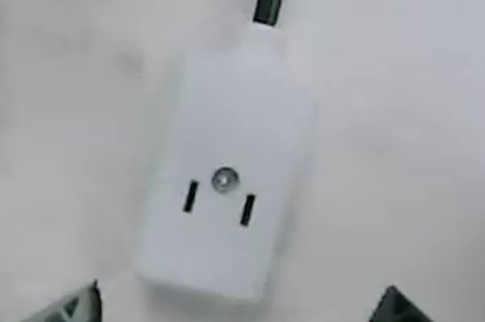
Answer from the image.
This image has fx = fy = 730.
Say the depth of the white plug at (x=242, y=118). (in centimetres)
16.3 cm.
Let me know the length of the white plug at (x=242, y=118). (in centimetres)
6.3 cm.
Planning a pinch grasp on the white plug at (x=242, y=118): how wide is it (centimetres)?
3.0 cm.
